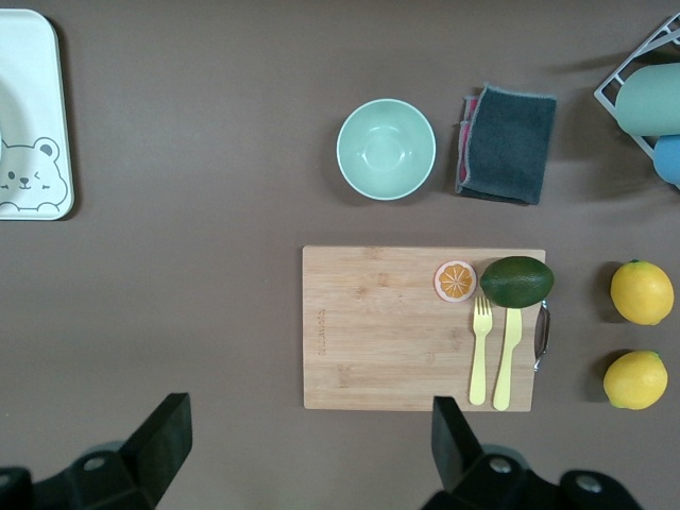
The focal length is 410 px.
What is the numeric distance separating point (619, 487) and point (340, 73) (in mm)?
532

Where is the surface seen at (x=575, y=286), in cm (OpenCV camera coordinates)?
(32.5, 4.1, 57.0)

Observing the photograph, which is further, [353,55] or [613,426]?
[613,426]

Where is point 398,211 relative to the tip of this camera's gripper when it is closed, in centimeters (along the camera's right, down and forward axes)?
(8.7, -12.1, 39.7)

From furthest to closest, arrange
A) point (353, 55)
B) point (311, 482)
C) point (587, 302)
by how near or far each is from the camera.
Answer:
point (311, 482)
point (587, 302)
point (353, 55)

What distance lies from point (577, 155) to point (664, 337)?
29.0 centimetres

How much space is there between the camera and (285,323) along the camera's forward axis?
1.929 feet

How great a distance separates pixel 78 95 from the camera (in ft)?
1.790

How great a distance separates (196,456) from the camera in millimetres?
623

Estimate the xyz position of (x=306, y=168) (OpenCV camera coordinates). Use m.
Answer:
(-0.049, -0.119, 0.554)

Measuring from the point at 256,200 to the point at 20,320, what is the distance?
1.295 feet

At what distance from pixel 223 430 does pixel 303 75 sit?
1.708ft

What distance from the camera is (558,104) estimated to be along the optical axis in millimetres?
534

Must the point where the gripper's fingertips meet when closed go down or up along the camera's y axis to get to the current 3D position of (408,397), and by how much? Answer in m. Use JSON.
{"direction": "down", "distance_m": 0.143}

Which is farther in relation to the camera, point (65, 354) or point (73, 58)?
point (65, 354)

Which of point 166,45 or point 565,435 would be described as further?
point 565,435

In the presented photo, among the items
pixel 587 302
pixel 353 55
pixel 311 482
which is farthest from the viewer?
pixel 311 482

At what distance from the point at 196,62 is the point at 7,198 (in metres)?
0.325

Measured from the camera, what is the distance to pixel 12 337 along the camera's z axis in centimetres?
60.1

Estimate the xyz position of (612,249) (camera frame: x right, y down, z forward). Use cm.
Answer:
(37.1, -1.0, 56.1)

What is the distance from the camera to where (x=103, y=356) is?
0.602 m

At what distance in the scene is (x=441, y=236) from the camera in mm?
564

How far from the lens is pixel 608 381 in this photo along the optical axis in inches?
22.24

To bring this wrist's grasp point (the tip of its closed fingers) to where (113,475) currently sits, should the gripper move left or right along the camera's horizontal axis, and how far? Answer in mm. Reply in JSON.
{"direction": "left", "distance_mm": 47}

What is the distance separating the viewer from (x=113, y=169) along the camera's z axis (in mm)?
560

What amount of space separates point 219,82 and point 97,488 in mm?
537

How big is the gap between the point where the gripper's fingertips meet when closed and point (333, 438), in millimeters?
496
